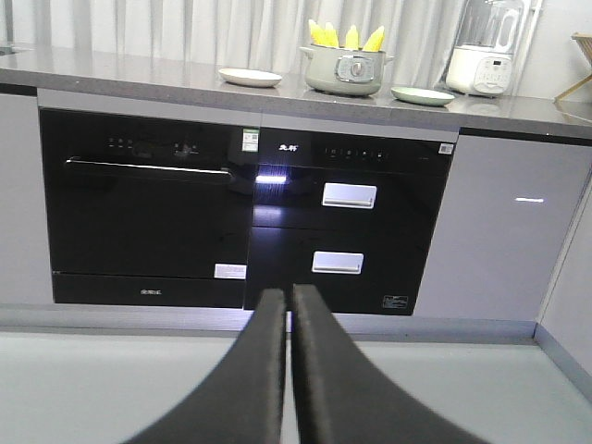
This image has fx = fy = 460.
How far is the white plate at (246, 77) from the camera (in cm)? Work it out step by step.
Real size ~ 17.9 cm
Edges: (220, 74), (279, 81)
Size in the image = sqrt((279 - 220)**2 + (81 - 74)**2) = 59 px
Distance = focal length * real size / size in the image = 460 * 17.9 / 59 = 139.6 cm
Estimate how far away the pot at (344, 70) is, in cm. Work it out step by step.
Real size ~ 12.8 cm
Edges: (342, 94), (347, 49)
Size in the image = sqrt((347 - 342)**2 + (94 - 49)**2) = 45 px
Distance = focal length * real size / size in the image = 460 * 12.8 / 45 = 130.8 cm
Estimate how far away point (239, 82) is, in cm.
135.8
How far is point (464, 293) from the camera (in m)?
1.61
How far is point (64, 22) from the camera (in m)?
1.71
